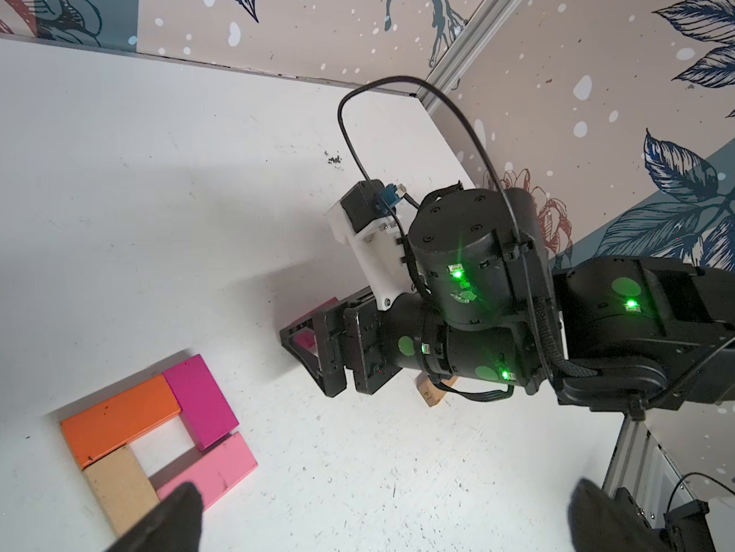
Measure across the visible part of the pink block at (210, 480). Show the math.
Real size ≈ 2.8 cm
Endpoints: (196, 461), (221, 495)
Size in the image = √((221 − 196)² + (495 − 461)²) = 42 px
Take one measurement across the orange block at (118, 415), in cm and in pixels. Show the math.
Real size ≈ 2.9 cm
Endpoints: (110, 399), (131, 440)
Size in the image = √((131 − 110)² + (440 − 399)²) = 46 px
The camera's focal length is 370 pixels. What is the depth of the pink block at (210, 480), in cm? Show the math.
Depth = focal length × real size ÷ size in the image = 370 × 2.8 ÷ 42 = 24.7 cm
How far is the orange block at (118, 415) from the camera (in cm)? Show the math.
Depth = focal length × real size ÷ size in the image = 370 × 2.9 ÷ 46 = 23.3 cm
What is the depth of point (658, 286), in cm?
22.0
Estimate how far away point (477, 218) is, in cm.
20.3
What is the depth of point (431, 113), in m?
0.850
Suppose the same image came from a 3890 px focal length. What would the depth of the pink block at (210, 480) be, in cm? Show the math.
Depth = focal length × real size ÷ size in the image = 3890 × 2.8 ÷ 42 = 259.3 cm
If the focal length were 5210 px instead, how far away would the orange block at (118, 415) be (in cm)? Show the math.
Depth = focal length × real size ÷ size in the image = 5210 × 2.9 ÷ 46 = 328.5 cm
